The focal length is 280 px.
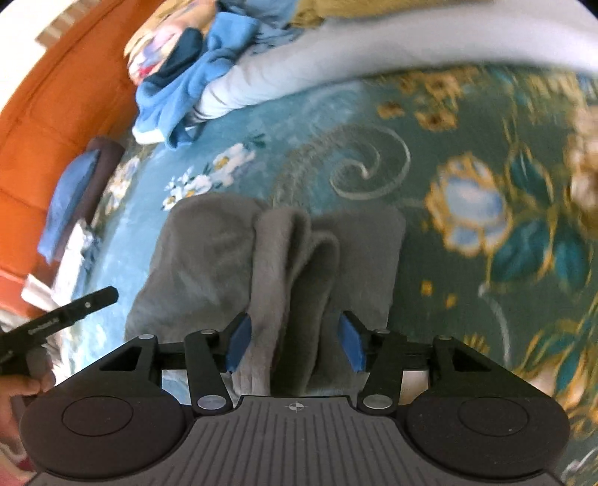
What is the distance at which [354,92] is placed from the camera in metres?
0.301

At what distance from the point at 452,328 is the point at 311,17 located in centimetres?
49.0

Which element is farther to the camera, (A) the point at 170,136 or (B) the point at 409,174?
(A) the point at 170,136

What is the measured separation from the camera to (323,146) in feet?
0.965

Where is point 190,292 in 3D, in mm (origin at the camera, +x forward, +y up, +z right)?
(175, -23, -69)

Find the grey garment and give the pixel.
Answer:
[283,269]

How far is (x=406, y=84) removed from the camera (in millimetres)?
260

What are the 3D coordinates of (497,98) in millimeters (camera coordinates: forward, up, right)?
(191, 156, 199)

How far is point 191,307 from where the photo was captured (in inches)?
6.82

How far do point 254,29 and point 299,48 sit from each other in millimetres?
174

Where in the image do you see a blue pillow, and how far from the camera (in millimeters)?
[67, 194], 704 millimeters

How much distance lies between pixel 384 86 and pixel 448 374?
1.063 feet

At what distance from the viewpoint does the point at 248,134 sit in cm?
39.3

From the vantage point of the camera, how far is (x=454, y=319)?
0.164 metres

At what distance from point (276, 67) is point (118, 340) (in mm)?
515

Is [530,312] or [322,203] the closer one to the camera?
[530,312]

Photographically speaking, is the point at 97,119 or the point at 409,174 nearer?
the point at 409,174

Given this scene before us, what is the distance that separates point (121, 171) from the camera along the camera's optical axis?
771 millimetres

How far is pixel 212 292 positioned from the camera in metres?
0.173
